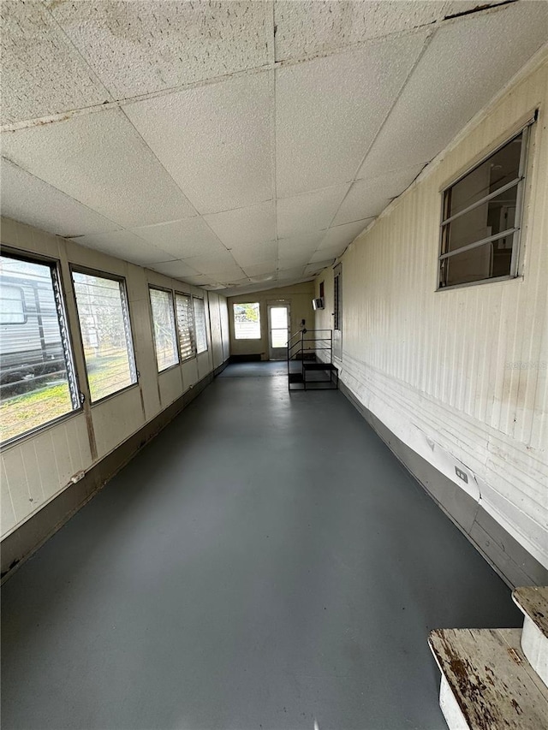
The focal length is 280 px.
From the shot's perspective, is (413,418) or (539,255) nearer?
(539,255)

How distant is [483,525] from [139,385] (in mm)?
3560

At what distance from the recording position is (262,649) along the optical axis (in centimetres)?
130

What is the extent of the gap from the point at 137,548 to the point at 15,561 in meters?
0.74

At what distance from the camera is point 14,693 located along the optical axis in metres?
1.17

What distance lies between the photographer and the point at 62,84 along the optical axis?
0.95 m

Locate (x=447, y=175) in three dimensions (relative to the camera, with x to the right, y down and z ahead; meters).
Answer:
(1.22, -1.34, 1.94)

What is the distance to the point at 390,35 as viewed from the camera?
974mm

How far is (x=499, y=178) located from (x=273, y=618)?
10.3 ft

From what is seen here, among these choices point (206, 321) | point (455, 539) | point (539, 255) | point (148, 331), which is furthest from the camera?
point (206, 321)

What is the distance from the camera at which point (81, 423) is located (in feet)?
7.95

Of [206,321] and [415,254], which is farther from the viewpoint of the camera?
[206,321]

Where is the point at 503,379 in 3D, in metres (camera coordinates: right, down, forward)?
(1.28, 0.08, 1.53)

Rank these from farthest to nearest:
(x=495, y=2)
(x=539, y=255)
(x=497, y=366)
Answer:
1. (x=497, y=366)
2. (x=539, y=255)
3. (x=495, y=2)

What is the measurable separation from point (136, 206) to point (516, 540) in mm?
3104

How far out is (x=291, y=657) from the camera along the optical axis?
126cm

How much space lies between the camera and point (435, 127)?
5.32 ft

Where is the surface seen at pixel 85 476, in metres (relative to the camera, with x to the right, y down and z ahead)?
(-1.67, 0.99, 2.44)

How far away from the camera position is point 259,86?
1113mm

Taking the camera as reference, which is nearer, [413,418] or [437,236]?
[437,236]

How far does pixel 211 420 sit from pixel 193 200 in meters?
3.22

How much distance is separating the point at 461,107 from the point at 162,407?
14.1 ft

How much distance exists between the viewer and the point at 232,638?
4.42 feet
